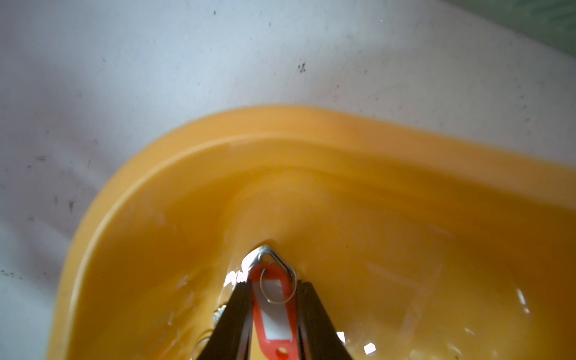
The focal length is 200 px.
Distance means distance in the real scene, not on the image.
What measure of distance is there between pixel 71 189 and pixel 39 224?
0.035 m

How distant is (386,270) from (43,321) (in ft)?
0.711

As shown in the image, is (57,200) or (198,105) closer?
(198,105)

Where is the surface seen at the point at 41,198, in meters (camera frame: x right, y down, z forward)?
(-0.150, 0.011, 0.128)

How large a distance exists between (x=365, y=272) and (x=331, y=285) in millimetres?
17

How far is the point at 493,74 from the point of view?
0.272 ft

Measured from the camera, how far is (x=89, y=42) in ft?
0.375

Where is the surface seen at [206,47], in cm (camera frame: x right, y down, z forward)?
(-3.6, -6.2, 10.2)

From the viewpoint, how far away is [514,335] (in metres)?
0.085

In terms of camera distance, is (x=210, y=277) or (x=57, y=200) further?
(x=57, y=200)

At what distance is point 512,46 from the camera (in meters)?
0.081

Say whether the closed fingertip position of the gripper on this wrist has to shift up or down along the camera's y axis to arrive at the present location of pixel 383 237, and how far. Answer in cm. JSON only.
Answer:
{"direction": "up", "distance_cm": 2.6}

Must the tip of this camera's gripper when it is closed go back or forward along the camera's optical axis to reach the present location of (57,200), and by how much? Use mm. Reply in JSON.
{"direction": "forward", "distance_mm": 30}

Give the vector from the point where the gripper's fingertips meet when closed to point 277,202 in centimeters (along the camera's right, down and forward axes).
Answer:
(-0.1, -4.0, 0.6)

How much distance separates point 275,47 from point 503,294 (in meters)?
0.142

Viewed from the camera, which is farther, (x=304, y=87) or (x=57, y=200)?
(x=57, y=200)

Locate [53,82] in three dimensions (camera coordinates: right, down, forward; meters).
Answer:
(-0.134, -0.054, 0.120)

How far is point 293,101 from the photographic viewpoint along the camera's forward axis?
0.097 meters

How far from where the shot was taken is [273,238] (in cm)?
10.2

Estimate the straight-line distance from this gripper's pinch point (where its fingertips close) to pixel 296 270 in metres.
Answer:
0.013

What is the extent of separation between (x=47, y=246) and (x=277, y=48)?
7.11 inches

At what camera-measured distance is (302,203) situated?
99 mm

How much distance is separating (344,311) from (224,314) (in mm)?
59

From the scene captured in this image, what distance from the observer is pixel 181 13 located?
4.08 inches

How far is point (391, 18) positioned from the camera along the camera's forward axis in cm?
8.8
